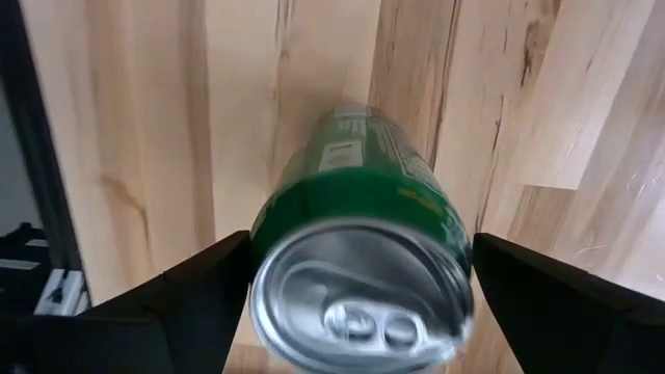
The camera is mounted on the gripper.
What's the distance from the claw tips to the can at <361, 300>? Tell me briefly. About 2.9 centimetres.
